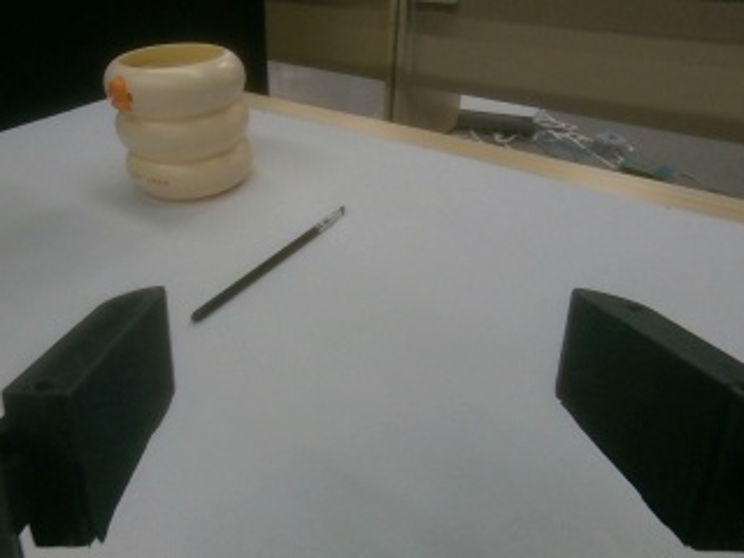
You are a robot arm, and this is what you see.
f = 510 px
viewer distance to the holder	36 centimetres
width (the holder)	10 centimetres
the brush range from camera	32 centimetres
